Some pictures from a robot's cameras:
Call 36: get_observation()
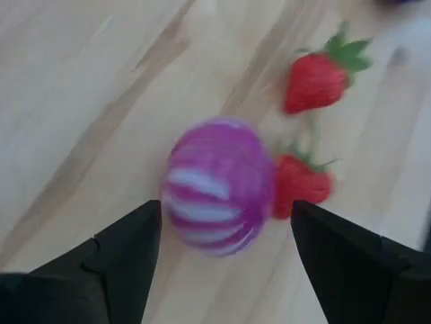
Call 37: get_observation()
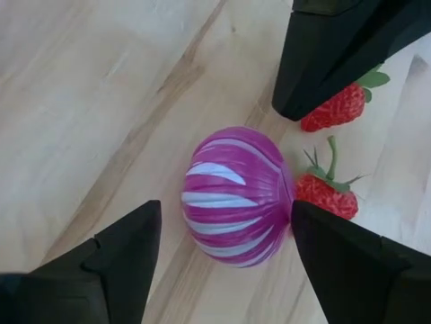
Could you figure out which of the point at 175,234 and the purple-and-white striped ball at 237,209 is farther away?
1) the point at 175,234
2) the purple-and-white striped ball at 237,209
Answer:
1)
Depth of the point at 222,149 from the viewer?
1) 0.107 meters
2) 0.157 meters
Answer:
1)
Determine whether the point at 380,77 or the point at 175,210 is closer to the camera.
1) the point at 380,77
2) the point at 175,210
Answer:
2)
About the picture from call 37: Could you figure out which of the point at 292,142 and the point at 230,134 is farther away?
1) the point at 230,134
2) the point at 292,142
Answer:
2)
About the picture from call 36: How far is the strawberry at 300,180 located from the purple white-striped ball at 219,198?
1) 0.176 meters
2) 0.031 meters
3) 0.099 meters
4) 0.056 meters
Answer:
4)
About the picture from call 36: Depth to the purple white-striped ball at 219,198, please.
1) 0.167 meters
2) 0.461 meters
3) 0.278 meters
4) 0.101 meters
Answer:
4)
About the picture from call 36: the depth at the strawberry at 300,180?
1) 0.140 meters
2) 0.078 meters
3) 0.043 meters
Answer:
1)
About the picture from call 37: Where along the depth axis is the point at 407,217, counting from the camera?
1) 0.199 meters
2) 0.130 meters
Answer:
1)
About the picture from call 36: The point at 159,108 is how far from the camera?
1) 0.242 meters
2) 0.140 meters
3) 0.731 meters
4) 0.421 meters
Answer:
2)
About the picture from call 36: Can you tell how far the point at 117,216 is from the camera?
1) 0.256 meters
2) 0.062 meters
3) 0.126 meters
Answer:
3)
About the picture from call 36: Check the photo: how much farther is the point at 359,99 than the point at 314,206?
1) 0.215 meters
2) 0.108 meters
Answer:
2)
